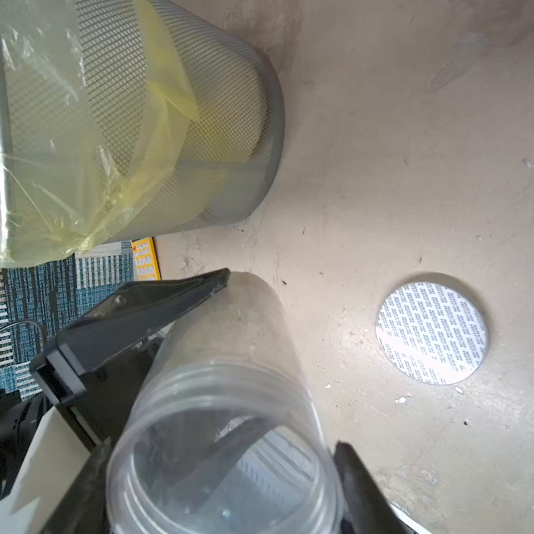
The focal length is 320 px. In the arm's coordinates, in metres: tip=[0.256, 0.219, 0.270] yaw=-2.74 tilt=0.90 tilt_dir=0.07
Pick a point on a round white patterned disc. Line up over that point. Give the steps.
Round white patterned disc: pixel (430, 327)
Where the gripper would land: (470, 309)
Gap right in the image ~ -0.025 m
Gap up in the image ~ -0.021 m
Image right, in the arm's axes = (cos(yaw), sin(yaw)) = (cos(-2.74), sin(-2.74)) = (-0.920, -0.391)
Image up, in the arm's axes = (-sin(yaw), cos(yaw)) = (0.391, -0.920)
Move = gap right * image right + gap up * image up = -0.025 * (-0.920, -0.391) + (-0.021) * (0.391, -0.920) = (0.015, 0.029) m
New position = tip + move = (0.256, 0.219) + (0.015, 0.029) = (0.271, 0.248) m
Length of the move = sqrt(0.015**2 + 0.029**2) = 0.033 m
Lined up before moving (within 0.02 m)? 0.033 >= 0.02, so no
